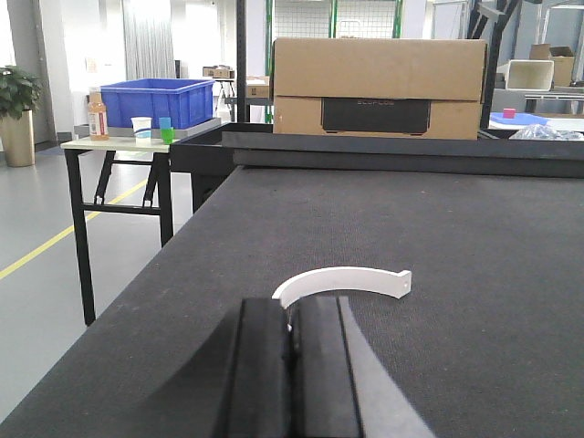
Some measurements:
Query: If the only one of the white curved strip @ (394, 285) and the bottle @ (96, 109) left unmoved is the one nearest the lens, is the white curved strip @ (394, 285) left unmoved?
Result: yes
Query: If sunlight bounced off a mirror at the bottle @ (96, 109) and landed on the white curved strip @ (394, 285), which way in the frame would the reflected light travel, left or right?
Result: right
Query: Scanning the image from right to left, is the white curved strip @ (394, 285) passed before the bottle @ (96, 109)?
Result: yes
Query: If x were measured leftward from the right edge, which of the blue bin @ (183, 100) and the image centre would have the higher x, the centre or the object?
Result: the object
